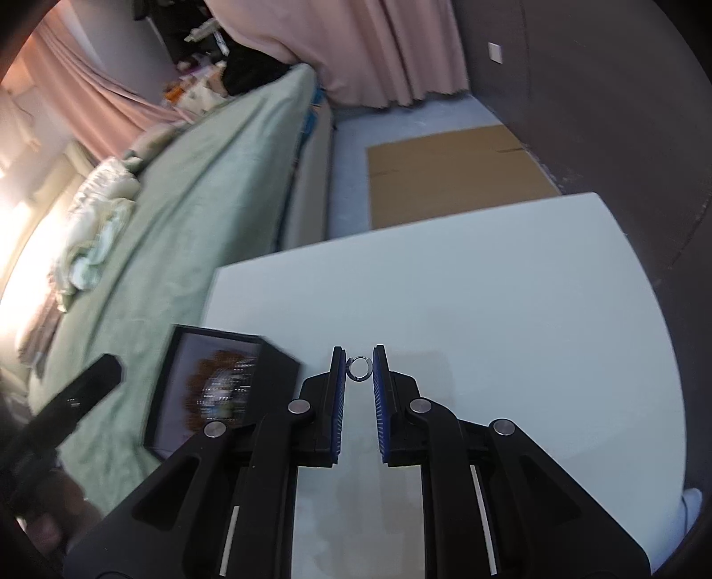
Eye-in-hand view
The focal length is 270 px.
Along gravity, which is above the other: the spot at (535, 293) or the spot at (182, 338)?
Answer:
The one that's higher is the spot at (182, 338).
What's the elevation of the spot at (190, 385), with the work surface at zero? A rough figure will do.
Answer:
Measured up from the work surface, the spot at (190, 385) is at 3 cm.
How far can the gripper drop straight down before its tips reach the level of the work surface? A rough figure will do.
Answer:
The tool tip's height over the work surface is 7 cm.
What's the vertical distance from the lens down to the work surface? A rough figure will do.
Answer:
The camera is 19 cm above the work surface.
